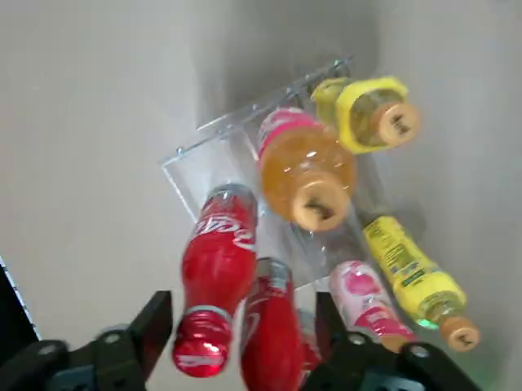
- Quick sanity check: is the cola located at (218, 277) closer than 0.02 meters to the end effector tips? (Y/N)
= N
